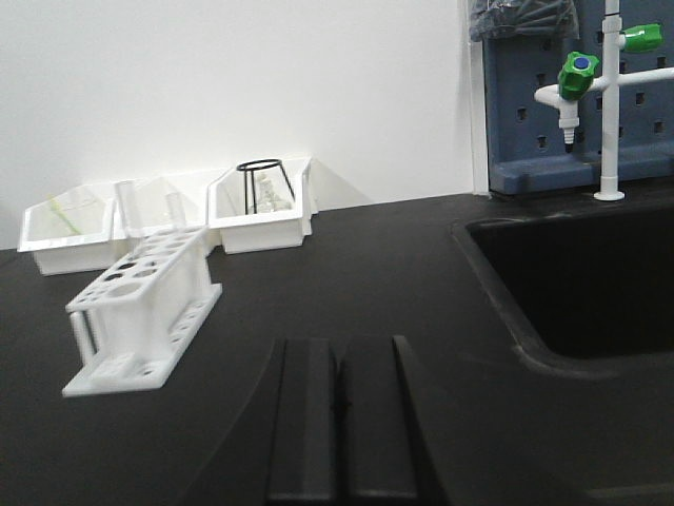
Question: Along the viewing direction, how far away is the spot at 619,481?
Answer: 0.326 m

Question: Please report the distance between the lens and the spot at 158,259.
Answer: 0.567 m

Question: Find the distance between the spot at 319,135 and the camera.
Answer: 1.013 m

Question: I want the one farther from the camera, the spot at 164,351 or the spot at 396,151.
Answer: The spot at 396,151

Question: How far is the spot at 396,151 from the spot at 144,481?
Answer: 0.767 m

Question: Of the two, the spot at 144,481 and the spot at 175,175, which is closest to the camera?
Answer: The spot at 144,481

